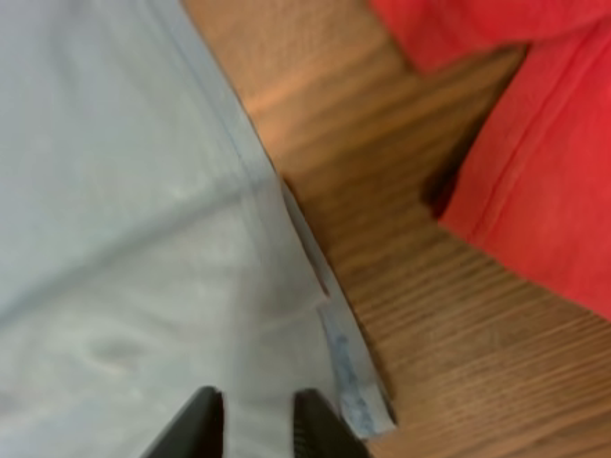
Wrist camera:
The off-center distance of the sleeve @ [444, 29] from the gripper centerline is 5.5 cm right.
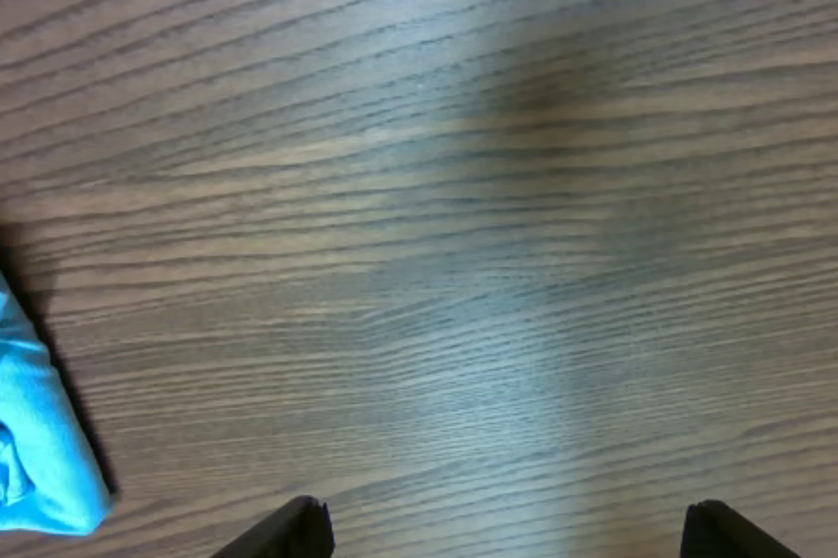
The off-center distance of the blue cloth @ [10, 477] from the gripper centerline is 22.7 cm left.
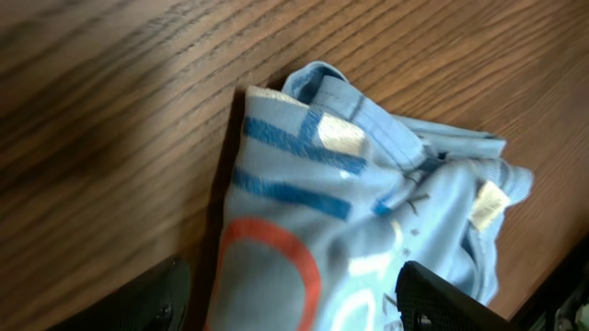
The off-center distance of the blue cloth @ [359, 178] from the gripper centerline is 2.8 cm right.
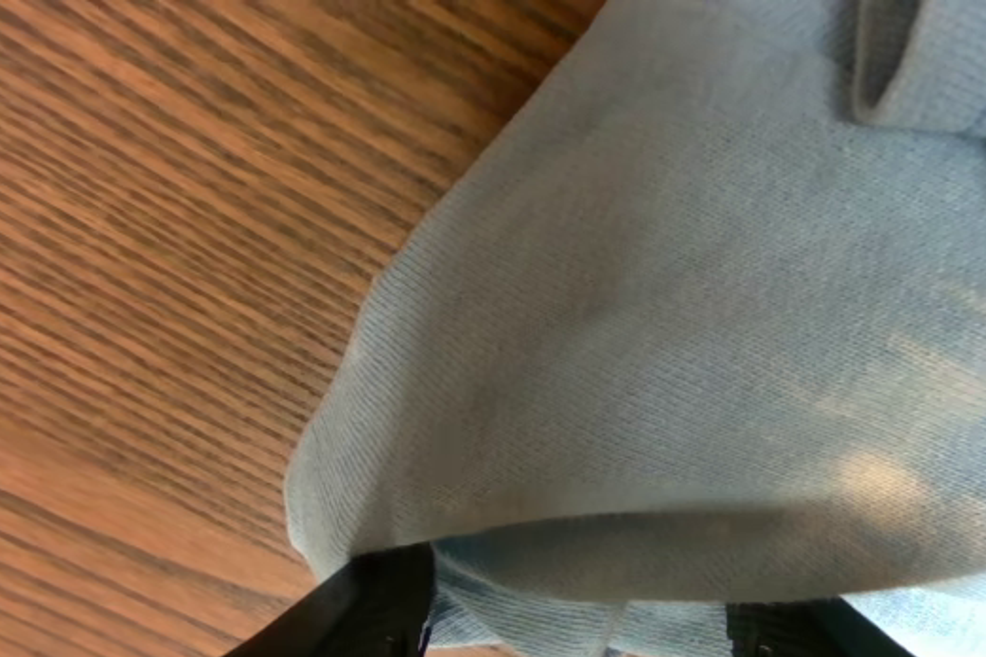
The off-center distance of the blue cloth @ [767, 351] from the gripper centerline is 2.5 cm right.
